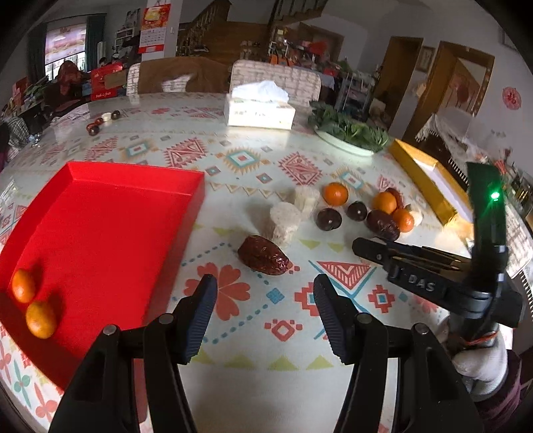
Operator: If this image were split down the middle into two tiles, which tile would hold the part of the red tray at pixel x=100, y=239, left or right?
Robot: left
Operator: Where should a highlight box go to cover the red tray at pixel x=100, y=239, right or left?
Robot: left
